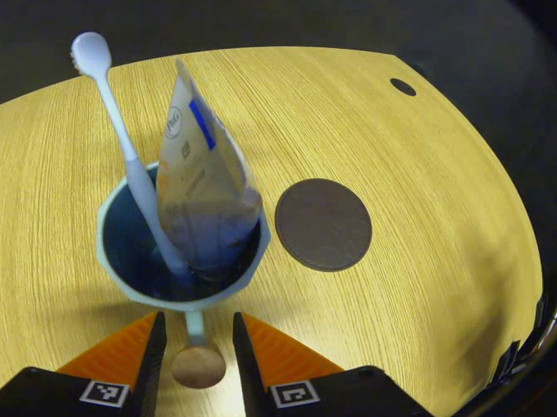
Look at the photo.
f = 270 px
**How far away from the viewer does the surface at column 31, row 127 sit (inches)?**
~8.7 inches

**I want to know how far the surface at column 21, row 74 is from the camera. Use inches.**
~7.8 inches

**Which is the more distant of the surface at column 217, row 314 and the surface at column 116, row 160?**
the surface at column 116, row 160

